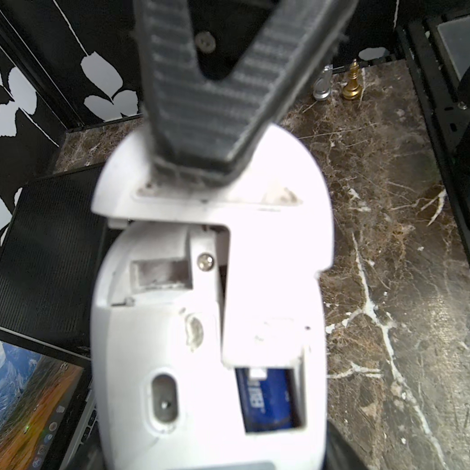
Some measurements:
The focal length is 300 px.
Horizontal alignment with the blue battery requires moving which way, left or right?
right
